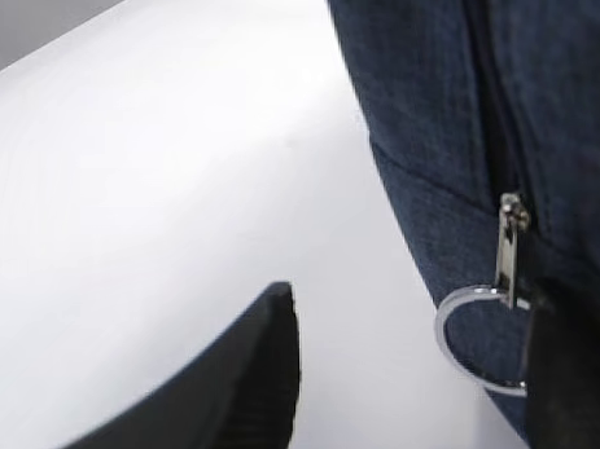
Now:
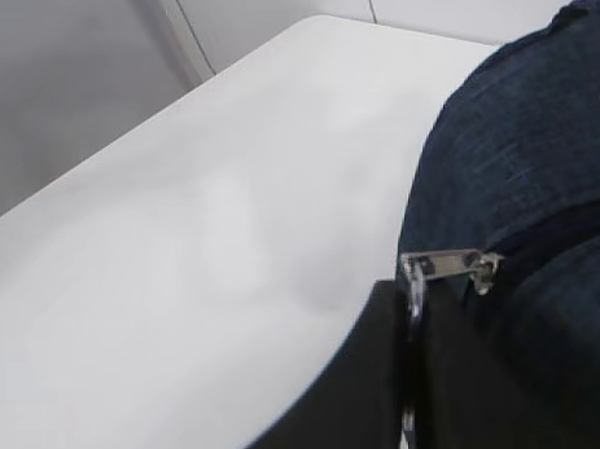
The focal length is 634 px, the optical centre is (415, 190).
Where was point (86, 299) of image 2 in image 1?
[26, 161]
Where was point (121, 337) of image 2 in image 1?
[57, 192]
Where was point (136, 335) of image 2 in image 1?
[74, 189]
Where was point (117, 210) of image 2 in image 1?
[76, 81]
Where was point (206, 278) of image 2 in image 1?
[162, 131]
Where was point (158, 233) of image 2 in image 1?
[116, 96]
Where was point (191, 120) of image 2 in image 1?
[168, 0]
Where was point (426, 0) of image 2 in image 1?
out of view
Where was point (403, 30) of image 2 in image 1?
out of view
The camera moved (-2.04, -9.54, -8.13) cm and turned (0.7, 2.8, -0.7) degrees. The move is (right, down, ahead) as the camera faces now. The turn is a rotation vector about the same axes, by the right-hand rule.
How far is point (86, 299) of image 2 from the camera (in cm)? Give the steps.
Match in image 1: (26, 161)
Lens distortion: small
Corrected for the turn = (26, 161) rotated by (-0.7, -2.8, 0.7) degrees = (-17, 163)
Shift in y = 163 - 299 = -136 px
Pixels from centre = 163 - 190 = -27 px
Depth = (focal length × move down - pixels from centre × move ahead) / shift = (634 × (-9.54) - (-27) × (-8.13)) / (-136) = (-6048.36 - 219.51) / (-136) = -6267.87 / (-136) = 46.1 cm
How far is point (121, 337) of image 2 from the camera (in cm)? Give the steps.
Match in image 1: (57, 192)
Lens distortion: small
Corrected for the turn = (57, 192) rotated by (-0.7, -2.8, 0.7) degrees = (15, 195)
Shift in y = 195 - 337 = -142 px
Pixels from centre = 195 - 190 = 5 px
Depth = (focal length × move down - pixels from centre × move ahead) / shift = (634 × (-9.54) - 5 × (-8.13)) / (-142) = (-6048.36 - (-40.65)) / (-142) = -6007.71 / (-142) = 42.3 cm
